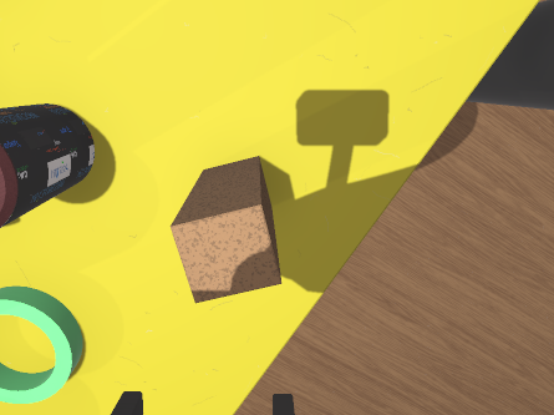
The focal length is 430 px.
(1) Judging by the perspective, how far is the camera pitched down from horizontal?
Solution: About 73 degrees
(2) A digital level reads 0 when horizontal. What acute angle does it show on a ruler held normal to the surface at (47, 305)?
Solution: About 1 degree
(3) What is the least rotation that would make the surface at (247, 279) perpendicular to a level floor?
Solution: About 90 degrees
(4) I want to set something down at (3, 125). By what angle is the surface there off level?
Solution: About 90 degrees
